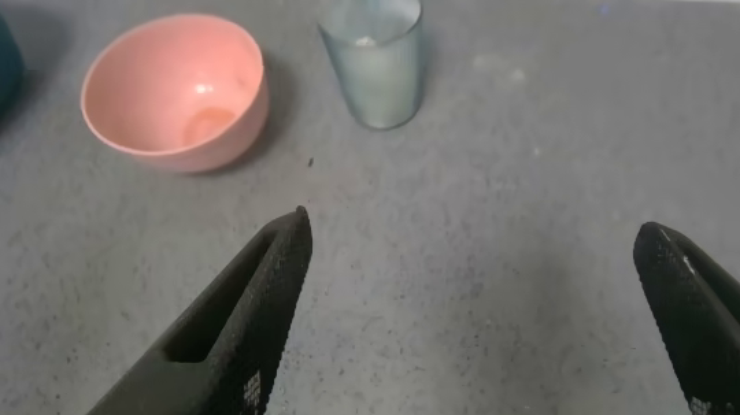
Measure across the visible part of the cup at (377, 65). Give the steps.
Physical size ≈ 7.2 cm
Edge pixels: (332, 65), (420, 65)
Size in pixels = 420 - 332 = 88 px
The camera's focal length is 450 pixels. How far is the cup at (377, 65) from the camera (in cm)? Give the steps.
Distance from the camera = focal length × physical size / size in pixels = 450 × 7.2 / 88 = 36.8 cm
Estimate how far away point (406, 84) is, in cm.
38.3
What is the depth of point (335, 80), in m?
0.46
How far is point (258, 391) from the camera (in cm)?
8.8
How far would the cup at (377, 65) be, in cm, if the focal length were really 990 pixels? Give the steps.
Distance from the camera = focal length × physical size / size in pixels = 990 × 7.2 / 88 = 81.0 cm
